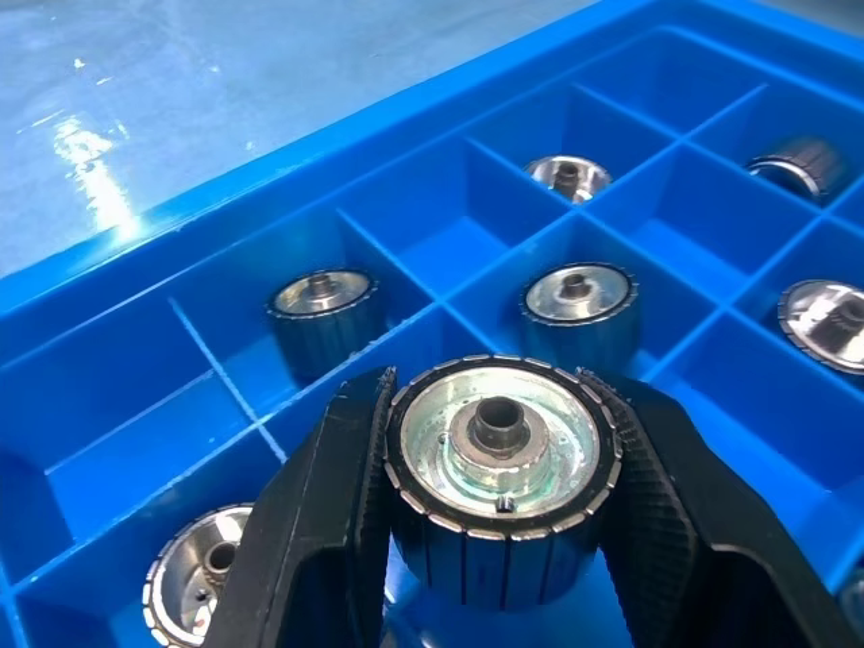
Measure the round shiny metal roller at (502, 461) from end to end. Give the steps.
Real size ≈ 3.9 cm
Opposite edges: (492, 608), (510, 359)
Size in the image = √((510 - 492)² + (608 - 359)²) = 250 px
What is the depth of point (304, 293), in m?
0.16
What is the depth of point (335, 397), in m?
0.08
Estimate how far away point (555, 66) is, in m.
0.19
